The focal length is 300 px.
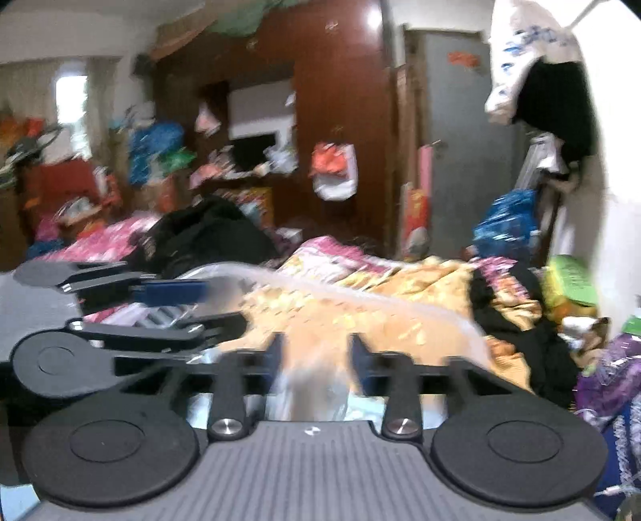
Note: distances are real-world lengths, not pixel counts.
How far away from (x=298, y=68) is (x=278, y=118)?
0.765m

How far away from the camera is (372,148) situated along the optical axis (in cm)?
211.7

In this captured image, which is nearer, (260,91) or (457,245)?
(457,245)

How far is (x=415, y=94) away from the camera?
2.136 meters

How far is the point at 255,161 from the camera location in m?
2.734

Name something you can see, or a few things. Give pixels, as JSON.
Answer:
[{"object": "cream plush toy", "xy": [308, 396]}, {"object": "orange-yellow quilt", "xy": [400, 320]}]

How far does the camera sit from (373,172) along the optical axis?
218.3 cm

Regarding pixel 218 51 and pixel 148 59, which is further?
pixel 148 59

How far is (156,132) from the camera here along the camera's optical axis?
8.241 ft

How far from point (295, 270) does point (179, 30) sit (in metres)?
3.196

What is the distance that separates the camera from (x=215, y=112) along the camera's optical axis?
2766 mm

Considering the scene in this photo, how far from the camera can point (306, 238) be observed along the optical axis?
2.626 meters

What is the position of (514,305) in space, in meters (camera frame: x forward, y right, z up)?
(0.841, 0.651, -0.120)

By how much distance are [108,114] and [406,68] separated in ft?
10.664

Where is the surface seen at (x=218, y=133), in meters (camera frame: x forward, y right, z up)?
(2.874, -1.085, 1.468)

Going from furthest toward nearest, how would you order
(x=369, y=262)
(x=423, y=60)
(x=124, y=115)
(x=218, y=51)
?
(x=124, y=115)
(x=218, y=51)
(x=423, y=60)
(x=369, y=262)

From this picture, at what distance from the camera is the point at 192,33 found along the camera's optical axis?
2.203 m

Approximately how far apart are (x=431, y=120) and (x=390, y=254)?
1.184m
